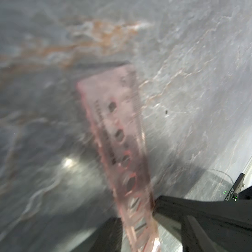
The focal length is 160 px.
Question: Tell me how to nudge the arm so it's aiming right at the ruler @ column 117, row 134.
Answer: left 0.015 meters, up 0.054 meters

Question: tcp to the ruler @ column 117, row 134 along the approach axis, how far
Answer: approx. 0.007 meters

